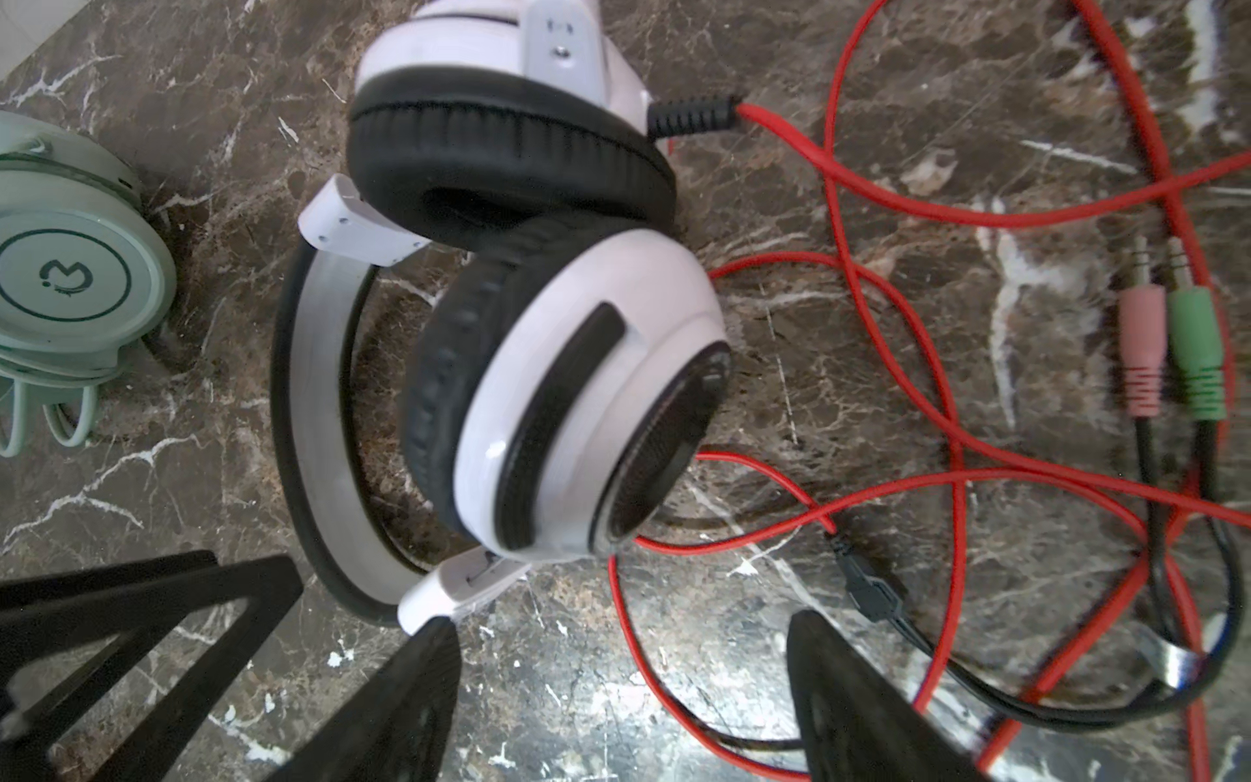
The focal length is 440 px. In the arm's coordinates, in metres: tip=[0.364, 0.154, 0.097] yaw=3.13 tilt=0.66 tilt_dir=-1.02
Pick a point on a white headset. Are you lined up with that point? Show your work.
White headset: at (595, 352)
Going straight down, the gripper lands at: (696, 545)
Offset right in the picture ≈ -0.003 m
Offset up in the picture ≈ 0.056 m
Picture right, in the arm's axes = (cos(yaw), sin(yaw)) = (cos(3.13), sin(3.13)) = (-1.000, 0.012)
Picture up, in the arm's axes = (-sin(yaw), cos(yaw)) = (-0.012, -1.000)
Move = offset right · picture right + offset up · picture up = -0.003 · (-1.000, 0.012) + 0.056 · (-0.012, -1.000) = (0.002, -0.056) m
Goal = tip + move = (0.364, 0.154) + (0.002, -0.056) = (0.366, 0.098) m
Distance to move = √(0.002² + (-0.056)²) = 0.056 m
Lined up (within 0.02 m)? 0.056 ≥ 0.02, so no
